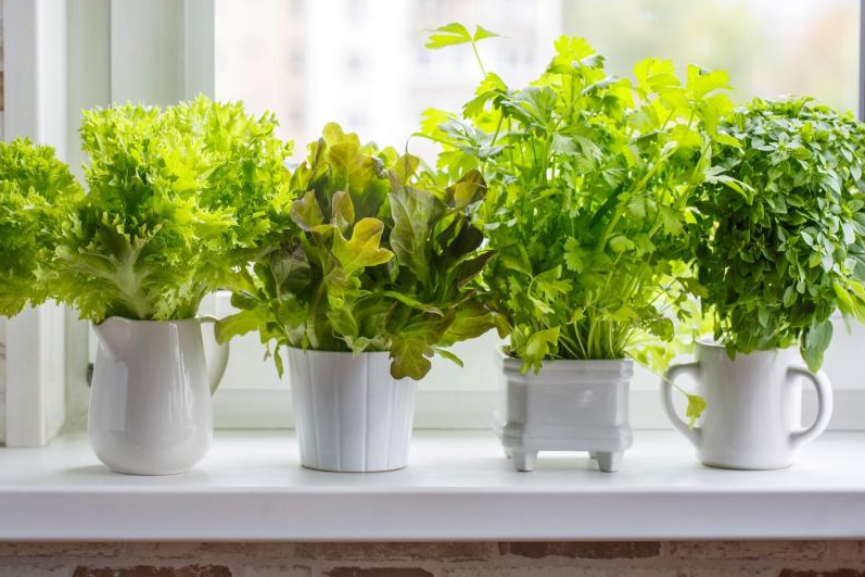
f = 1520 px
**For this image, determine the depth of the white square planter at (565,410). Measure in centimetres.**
The white square planter at (565,410) sits 114.2 cm from the camera.

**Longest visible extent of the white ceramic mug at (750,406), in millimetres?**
The longest measurement of the white ceramic mug at (750,406) is around 130 mm.

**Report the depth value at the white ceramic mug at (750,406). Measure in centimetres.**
Along the camera's viewing axis, the white ceramic mug at (750,406) is 116.0 cm out.

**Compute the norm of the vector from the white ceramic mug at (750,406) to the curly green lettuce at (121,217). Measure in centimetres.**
distance from the white ceramic mug at (750,406) to the curly green lettuce at (121,217) is roughly 49.3 cm

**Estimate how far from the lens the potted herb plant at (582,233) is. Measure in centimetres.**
The camera sees the potted herb plant at (582,233) at a depth of 111.4 cm.

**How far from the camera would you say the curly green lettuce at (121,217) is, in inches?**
From the viewpoint of this photo, the curly green lettuce at (121,217) is 41.0 in away.

